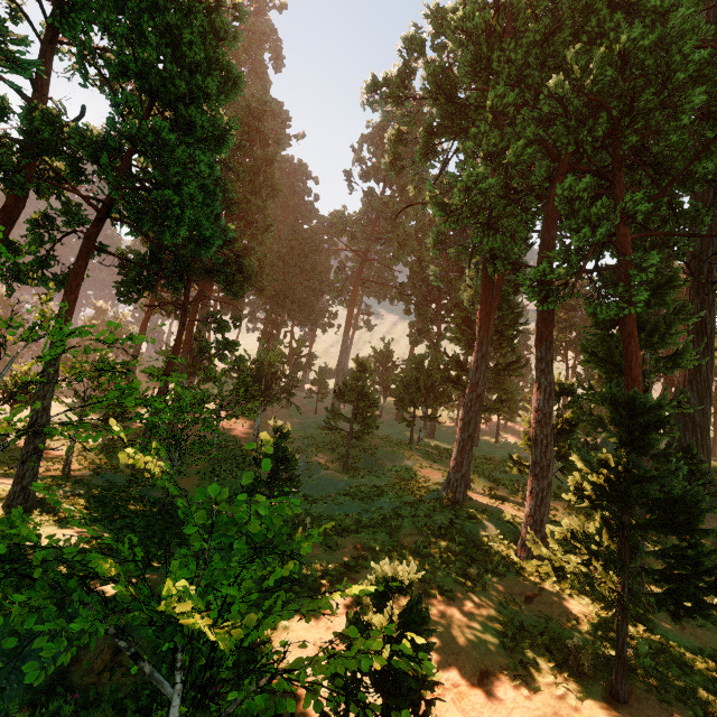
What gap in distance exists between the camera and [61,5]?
1370 centimetres

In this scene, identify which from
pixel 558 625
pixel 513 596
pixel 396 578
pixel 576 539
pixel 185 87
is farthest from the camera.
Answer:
pixel 185 87

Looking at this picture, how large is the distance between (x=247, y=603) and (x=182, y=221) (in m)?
14.8

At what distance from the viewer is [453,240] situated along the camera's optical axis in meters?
43.8

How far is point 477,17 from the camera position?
1190 centimetres

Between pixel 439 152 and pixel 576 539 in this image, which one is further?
pixel 439 152

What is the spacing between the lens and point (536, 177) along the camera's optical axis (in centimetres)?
1367

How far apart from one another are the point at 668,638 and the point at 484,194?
13675 mm

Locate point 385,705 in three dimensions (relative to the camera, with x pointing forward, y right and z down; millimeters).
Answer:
(5086, 389, 4919)

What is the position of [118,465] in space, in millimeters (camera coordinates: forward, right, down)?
(23938, -16046, 7144)

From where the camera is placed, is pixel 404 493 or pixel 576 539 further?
pixel 404 493

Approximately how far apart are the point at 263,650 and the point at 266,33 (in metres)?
60.6

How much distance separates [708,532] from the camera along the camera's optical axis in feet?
22.5

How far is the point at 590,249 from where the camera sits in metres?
10.6

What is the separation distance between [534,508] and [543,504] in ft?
1.01

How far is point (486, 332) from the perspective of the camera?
15.5 metres

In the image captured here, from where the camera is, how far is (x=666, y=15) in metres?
10.8

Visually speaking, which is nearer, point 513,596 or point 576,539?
point 576,539

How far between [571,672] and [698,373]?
19402mm

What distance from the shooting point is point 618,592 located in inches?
288

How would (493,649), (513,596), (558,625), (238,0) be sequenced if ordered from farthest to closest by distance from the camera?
(238,0)
(513,596)
(558,625)
(493,649)

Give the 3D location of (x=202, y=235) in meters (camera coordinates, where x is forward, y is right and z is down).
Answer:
(16.03, -6.99, -5.49)

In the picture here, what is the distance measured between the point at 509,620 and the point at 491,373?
930 inches
